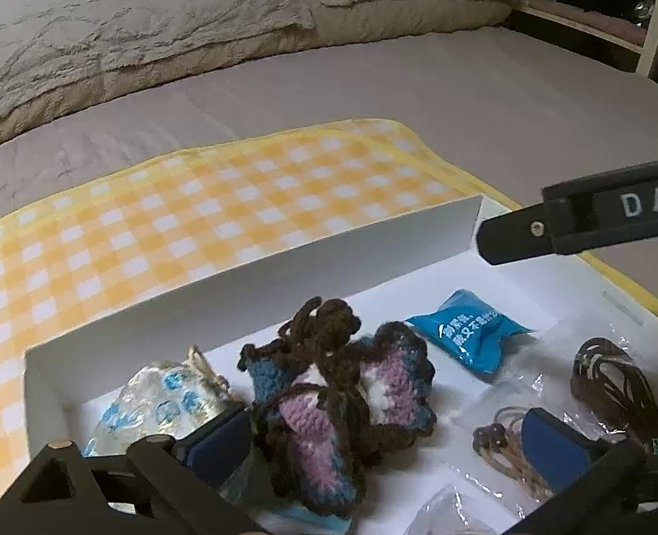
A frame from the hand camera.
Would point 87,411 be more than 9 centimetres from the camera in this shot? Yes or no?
Yes
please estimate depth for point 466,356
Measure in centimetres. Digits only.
23.4
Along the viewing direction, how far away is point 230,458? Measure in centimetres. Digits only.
11.8
